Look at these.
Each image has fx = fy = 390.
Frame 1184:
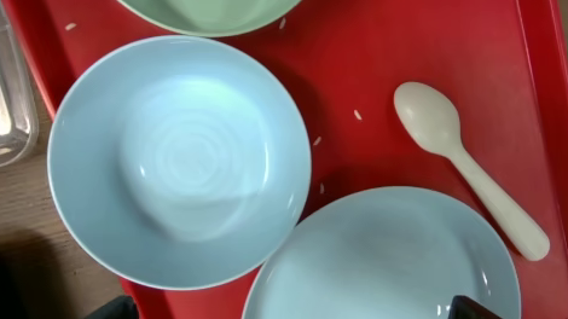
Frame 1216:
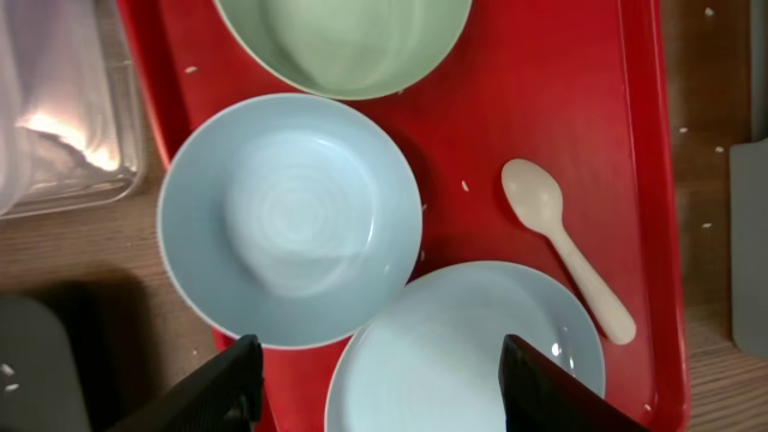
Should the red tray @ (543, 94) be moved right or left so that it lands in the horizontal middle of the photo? left
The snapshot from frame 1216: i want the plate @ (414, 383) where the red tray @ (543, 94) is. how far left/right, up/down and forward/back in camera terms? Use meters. 0.080 m right, 0.186 m up and 0.008 m back
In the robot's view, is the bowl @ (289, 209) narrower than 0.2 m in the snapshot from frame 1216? yes
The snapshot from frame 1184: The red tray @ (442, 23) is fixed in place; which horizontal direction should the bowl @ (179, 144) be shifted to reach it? right
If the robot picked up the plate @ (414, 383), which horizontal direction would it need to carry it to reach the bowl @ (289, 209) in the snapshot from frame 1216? left
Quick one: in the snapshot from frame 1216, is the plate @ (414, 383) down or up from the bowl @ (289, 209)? down
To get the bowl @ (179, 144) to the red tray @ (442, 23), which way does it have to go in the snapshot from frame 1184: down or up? up
